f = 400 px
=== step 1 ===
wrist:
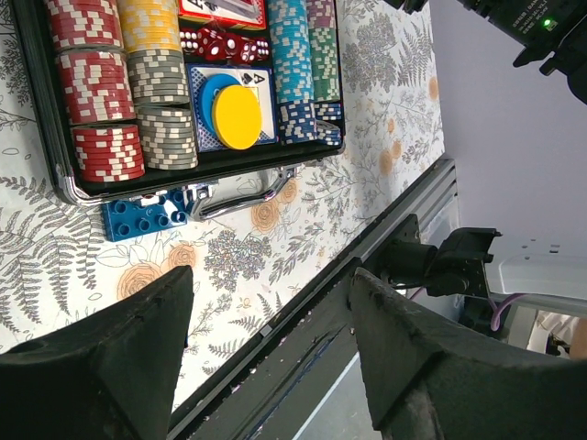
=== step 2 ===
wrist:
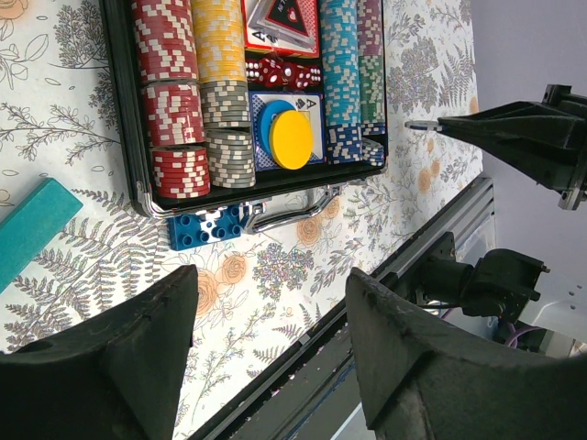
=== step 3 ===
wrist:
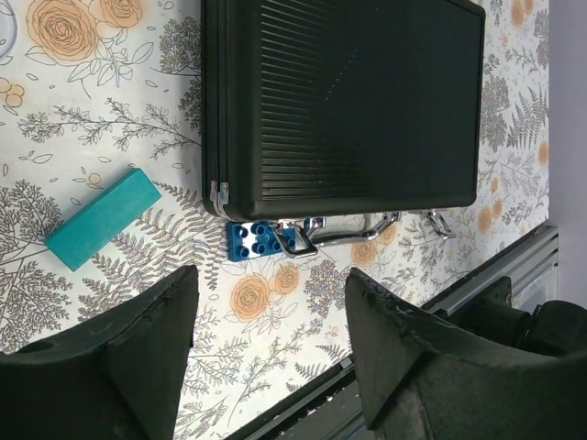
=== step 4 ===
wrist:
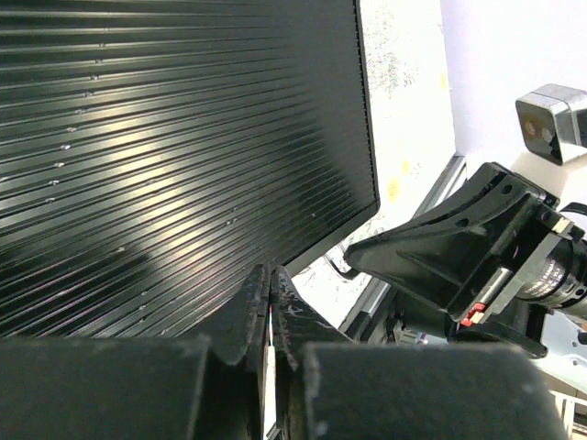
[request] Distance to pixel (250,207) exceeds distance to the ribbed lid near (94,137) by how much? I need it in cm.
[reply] Compared with the ribbed lid near (94,137), pixel (250,207) is farther from the lens by 6.3 centimeters.
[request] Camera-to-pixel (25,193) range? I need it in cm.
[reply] Pixel (25,193) sits 11.6 centimeters from the camera.
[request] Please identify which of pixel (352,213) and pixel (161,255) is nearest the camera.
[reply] Of the two, pixel (352,213) and pixel (161,255), the one nearest the camera is pixel (161,255).
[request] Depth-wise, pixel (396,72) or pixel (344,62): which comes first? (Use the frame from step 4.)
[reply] Between pixel (396,72) and pixel (344,62), the one more in the foreground is pixel (344,62).
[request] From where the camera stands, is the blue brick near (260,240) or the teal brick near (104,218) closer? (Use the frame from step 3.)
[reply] Of the teal brick near (104,218) and the blue brick near (260,240), the one nearer the lens is the teal brick.
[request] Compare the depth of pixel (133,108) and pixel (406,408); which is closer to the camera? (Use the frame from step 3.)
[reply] Out of pixel (133,108) and pixel (406,408), closest to the camera is pixel (406,408).
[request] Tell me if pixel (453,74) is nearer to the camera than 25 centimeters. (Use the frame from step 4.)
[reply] no
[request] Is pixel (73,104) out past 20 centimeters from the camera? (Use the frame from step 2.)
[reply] yes
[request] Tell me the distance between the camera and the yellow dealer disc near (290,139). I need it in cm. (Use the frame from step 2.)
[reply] The camera is separated from the yellow dealer disc near (290,139) by 33.7 centimeters.
